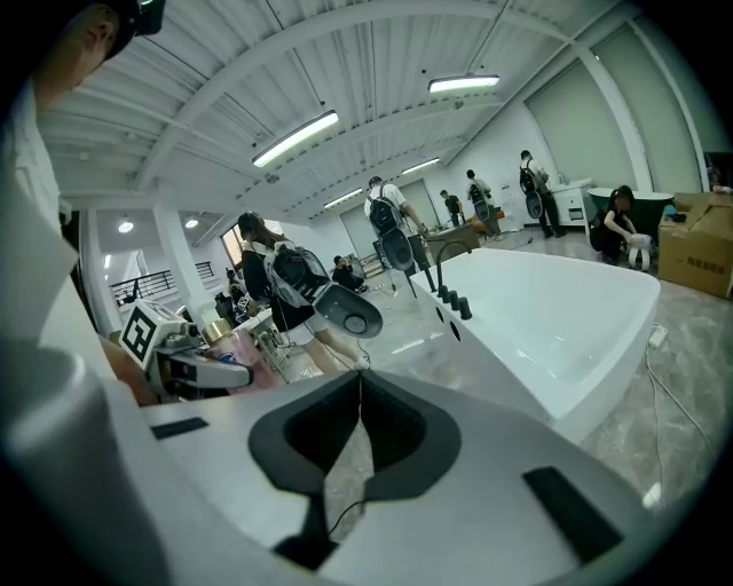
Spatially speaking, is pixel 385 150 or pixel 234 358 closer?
pixel 234 358

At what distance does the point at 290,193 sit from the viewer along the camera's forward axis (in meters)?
3.671

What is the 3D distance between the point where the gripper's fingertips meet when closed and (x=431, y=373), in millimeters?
1287

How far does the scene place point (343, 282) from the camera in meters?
4.231

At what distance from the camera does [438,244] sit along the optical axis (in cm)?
238.5

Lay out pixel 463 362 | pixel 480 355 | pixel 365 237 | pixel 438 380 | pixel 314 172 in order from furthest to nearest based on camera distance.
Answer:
pixel 365 237
pixel 314 172
pixel 438 380
pixel 463 362
pixel 480 355

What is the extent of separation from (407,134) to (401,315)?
3803mm

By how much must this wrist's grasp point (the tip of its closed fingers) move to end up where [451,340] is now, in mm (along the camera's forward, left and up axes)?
(813, -517, -260)

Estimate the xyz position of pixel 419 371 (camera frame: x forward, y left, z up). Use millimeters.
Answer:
(1216, -427, -650)

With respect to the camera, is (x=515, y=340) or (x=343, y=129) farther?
(x=343, y=129)

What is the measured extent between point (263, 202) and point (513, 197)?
19.026 feet

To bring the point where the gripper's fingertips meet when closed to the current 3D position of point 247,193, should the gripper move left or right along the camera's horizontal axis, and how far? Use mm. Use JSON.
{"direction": "left", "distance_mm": 2169}

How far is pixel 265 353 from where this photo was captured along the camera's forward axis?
1.708 metres

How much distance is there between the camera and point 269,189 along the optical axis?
9.630ft

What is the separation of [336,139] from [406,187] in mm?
3151

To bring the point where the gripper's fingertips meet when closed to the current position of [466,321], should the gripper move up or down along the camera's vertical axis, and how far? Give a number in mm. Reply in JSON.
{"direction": "down", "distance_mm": 86}

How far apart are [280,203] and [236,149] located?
2359 millimetres

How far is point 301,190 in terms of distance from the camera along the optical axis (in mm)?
3788

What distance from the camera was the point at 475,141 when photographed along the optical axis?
332.0cm

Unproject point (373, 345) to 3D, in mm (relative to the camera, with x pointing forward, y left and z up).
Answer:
(1851, -109, -645)

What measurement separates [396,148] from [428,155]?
4.250 ft

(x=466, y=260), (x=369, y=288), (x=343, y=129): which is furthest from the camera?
(x=369, y=288)

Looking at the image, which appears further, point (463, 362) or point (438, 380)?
point (438, 380)

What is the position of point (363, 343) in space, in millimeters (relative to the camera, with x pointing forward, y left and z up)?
(1951, 5, -665)

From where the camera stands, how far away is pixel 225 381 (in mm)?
149

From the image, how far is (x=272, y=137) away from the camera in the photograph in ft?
5.677

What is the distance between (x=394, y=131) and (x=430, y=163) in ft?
7.006
